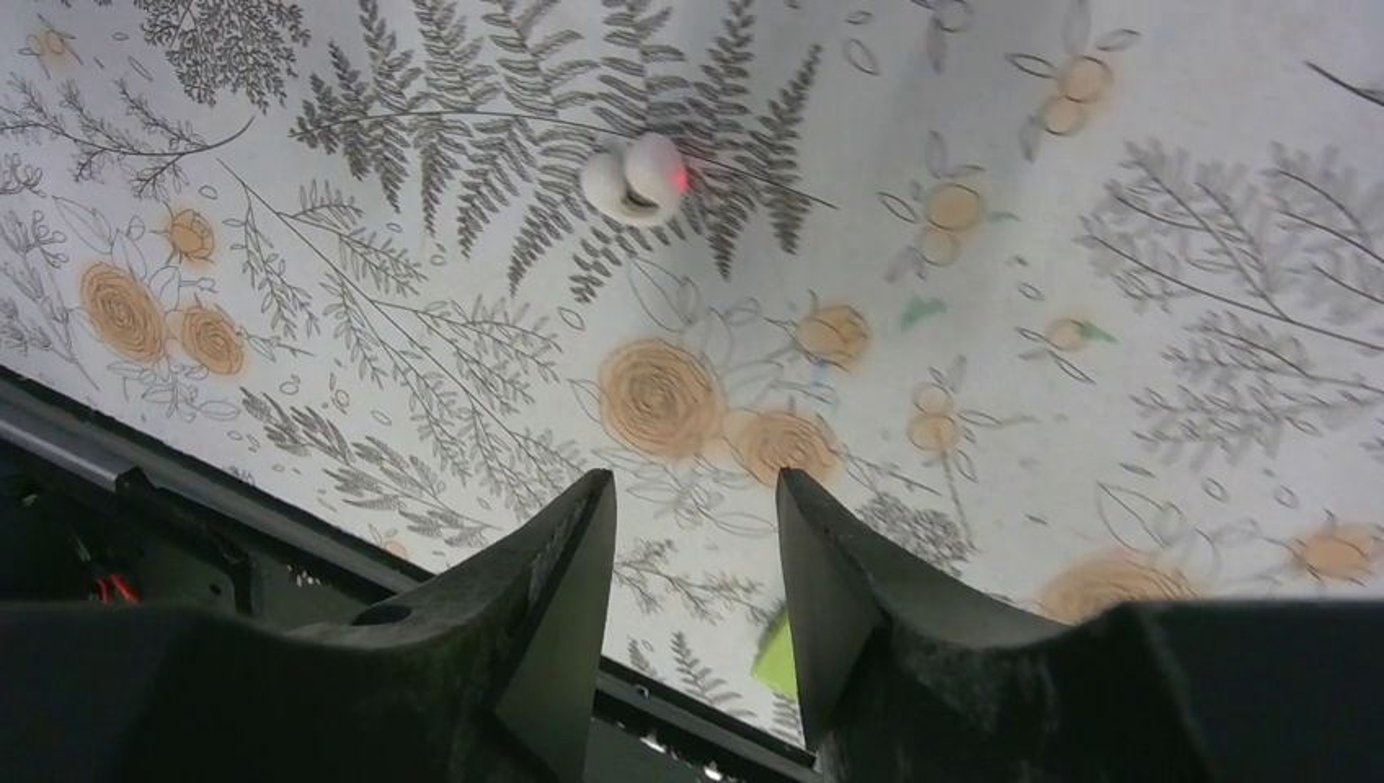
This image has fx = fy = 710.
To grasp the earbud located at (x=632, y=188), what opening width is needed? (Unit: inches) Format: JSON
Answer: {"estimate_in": 0.8}
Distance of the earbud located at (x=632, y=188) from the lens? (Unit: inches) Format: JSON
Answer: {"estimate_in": 7.3}
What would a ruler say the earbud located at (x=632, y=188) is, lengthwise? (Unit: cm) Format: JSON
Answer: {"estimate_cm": 2.8}
